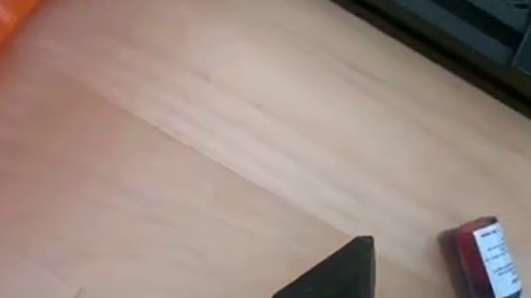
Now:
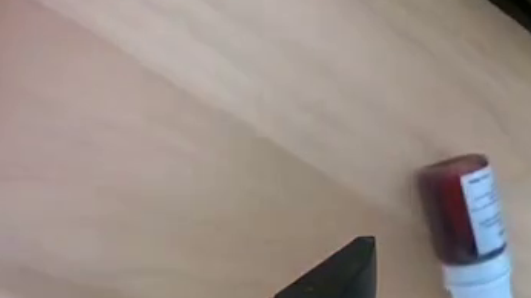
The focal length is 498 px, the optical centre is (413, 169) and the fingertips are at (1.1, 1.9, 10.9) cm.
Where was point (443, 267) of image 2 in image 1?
out of view
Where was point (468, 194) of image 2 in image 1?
[481, 245]
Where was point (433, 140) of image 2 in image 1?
[451, 209]
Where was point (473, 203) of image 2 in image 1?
[486, 253]
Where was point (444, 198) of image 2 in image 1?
[461, 252]
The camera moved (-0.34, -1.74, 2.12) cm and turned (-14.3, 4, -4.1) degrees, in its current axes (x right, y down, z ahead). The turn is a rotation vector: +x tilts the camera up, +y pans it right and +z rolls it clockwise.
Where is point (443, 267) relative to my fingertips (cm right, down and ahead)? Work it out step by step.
Match in image 1: out of view, so can't triangulate
Depth: about 12.5 cm
Right of the camera = (x - centre x) * depth / focal length = (443 - 413) * 12.5 / 498 = 0.8 cm
Down from the camera = (y - centre y) * depth / focal length = (267 - 169) * 12.5 / 498 = 2.5 cm
Offset = (right, down, depth) - fingertips = (0.8, 2.5, 12.5) - (1.1, 1.9, 10.9) = (-0.3, 0.6, 1.6) cm
Would the fingertips close on that exact spot? maybe
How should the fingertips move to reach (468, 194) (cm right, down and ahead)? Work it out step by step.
Match in image 1: (481, 245)
Lens distortion: small
With the camera's turn undone = (481, 245) rotated by (14.3, -4, 4.1) degrees = (444, 123)
Disparity in y = 123 - 194 = -71 px
Pixels from centre = 123 - 169 = -46 px
Depth = (focal length * move down - pixels from centre * move ahead) / disparity = (498 * (-1.74) - (-46) * 2.12) / (-71) = (-866.52 - (-97.52)) / (-71) = -769 / (-71) = 10.8 cm
Right of the camera = (x - centre x) * depth / focal length = (468 - 413) * 10.8 / 498 = 1.2 cm
Down from the camera = (y - centre y) * depth / focal length = (194 - 169) * 10.8 / 498 = 0.5 cm
Offset = (right, down, depth) - fingertips = (1.2, 0.5, 10.8) - (1.1, 1.9, 10.9) = (0.1, -1.4, -0.1) cm
Would the fingertips close on that exact spot? maybe
